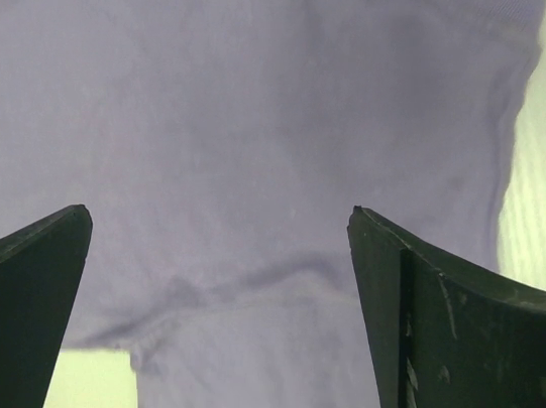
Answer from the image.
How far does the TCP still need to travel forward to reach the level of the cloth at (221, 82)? Roughly 10.9 cm.
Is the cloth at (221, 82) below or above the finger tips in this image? Above.
